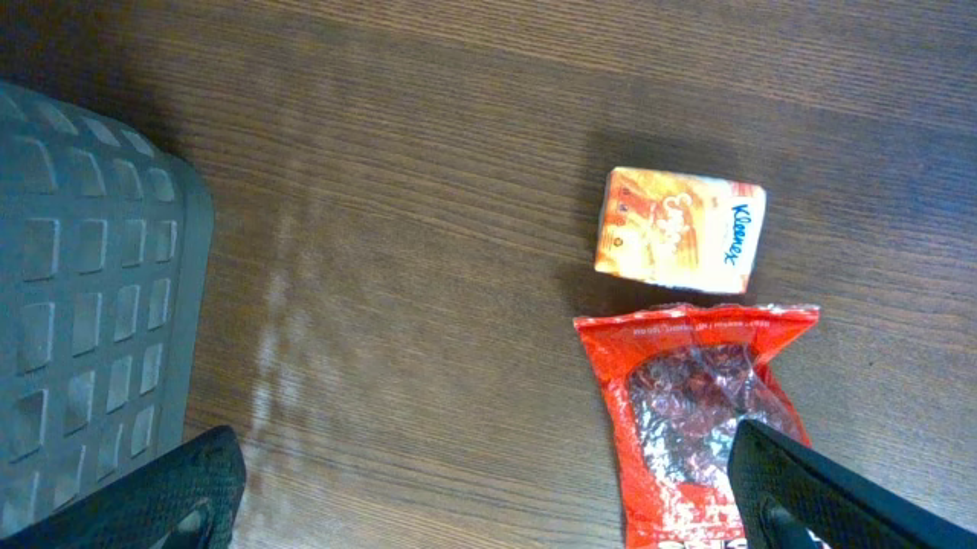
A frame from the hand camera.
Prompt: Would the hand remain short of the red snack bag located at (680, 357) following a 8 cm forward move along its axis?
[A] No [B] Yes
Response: B

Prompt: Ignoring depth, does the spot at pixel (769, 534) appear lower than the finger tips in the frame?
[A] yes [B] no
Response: A

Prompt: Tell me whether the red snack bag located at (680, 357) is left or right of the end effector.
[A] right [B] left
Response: A

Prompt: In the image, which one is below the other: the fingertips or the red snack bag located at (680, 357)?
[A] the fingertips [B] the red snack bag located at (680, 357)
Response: A

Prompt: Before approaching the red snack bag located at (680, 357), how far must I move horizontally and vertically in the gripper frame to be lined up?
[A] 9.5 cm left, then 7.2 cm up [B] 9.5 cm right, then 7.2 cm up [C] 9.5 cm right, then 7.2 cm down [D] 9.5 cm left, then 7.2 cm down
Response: C

